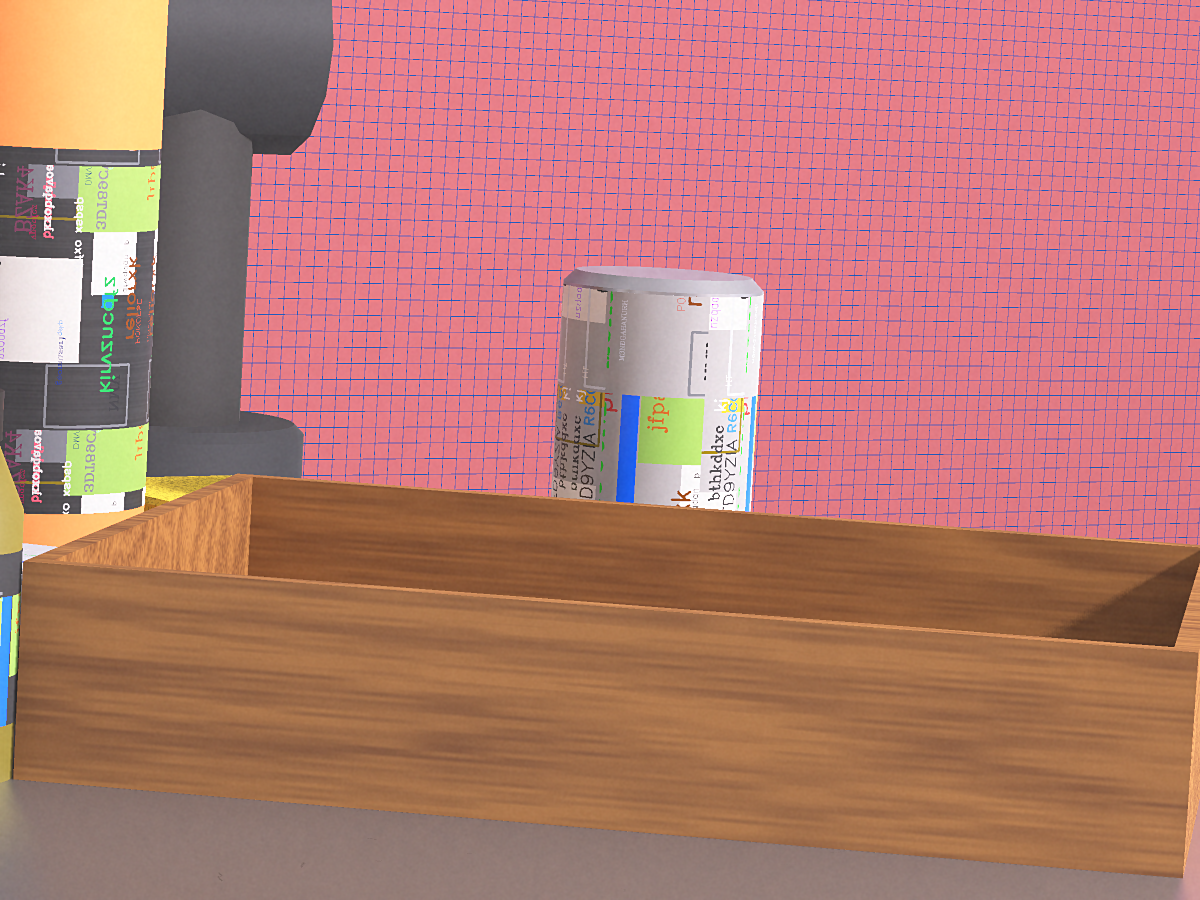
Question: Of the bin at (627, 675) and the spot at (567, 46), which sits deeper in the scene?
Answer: the spot at (567, 46)

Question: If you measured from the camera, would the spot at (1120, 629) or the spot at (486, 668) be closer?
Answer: the spot at (486, 668)

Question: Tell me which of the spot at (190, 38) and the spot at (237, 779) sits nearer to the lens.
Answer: the spot at (237, 779)

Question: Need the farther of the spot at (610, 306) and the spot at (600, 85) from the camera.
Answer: the spot at (600, 85)

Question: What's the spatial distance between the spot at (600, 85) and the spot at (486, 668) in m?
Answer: 3.26 metres

